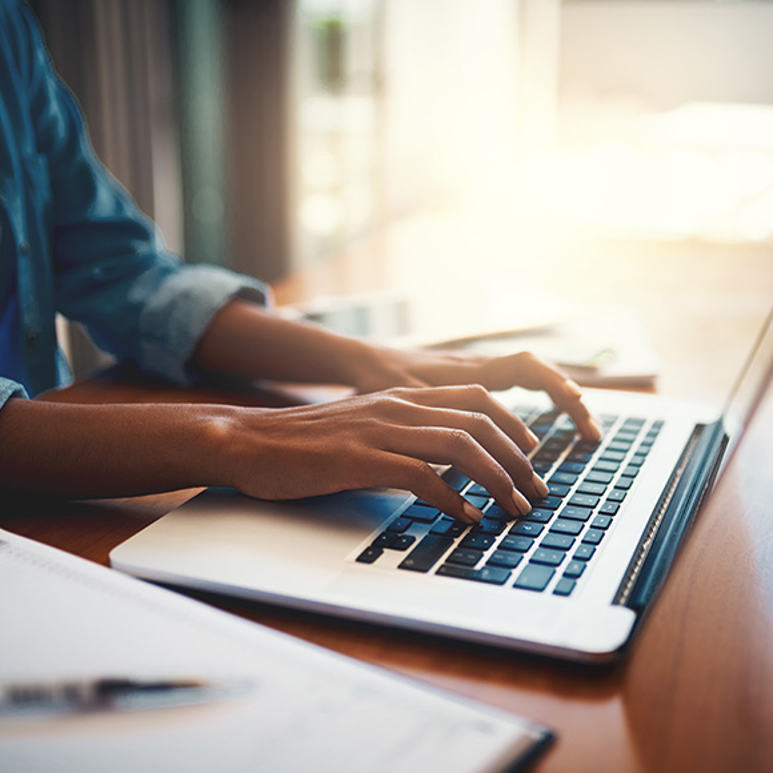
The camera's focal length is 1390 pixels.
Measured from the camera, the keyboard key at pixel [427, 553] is 758 mm away.
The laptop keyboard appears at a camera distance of 797 mm.
